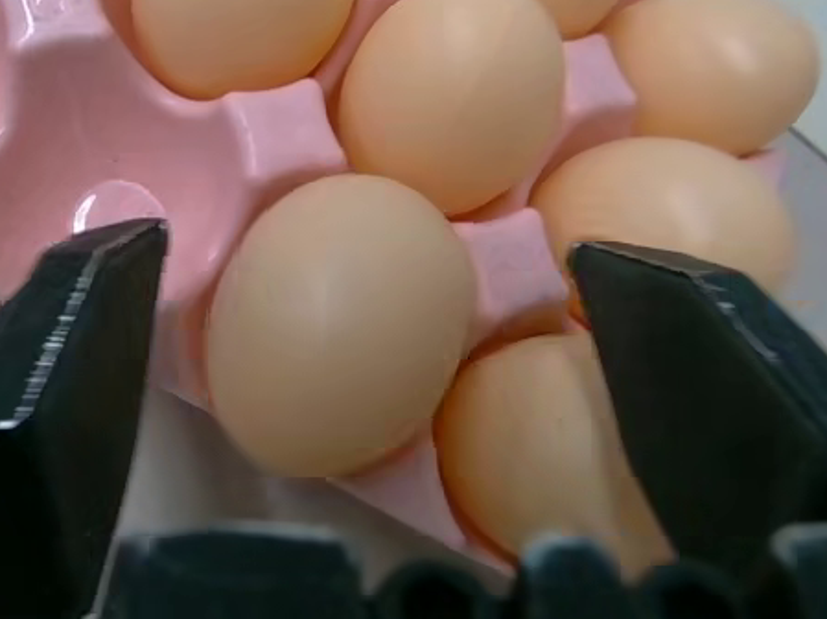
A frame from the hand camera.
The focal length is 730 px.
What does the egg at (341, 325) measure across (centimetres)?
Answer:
Around 3.6 cm, I'd say.
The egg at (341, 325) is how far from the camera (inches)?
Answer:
Close to 3.8 in.
